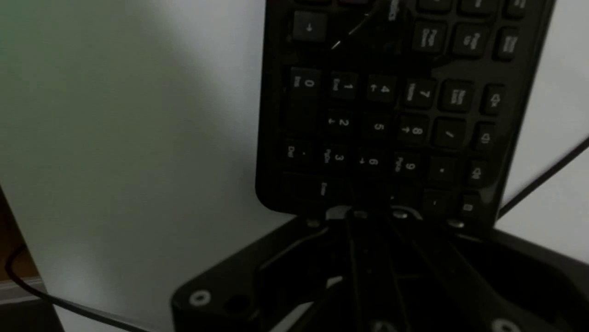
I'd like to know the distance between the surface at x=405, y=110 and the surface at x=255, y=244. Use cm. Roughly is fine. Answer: 11 cm
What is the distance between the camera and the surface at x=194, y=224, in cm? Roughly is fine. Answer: 22 cm
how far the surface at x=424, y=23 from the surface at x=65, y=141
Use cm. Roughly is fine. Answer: 21 cm
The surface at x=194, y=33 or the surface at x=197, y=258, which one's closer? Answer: the surface at x=194, y=33
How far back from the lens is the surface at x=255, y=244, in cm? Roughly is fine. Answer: 11 cm
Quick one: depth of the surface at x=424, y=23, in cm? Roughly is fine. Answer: 16 cm
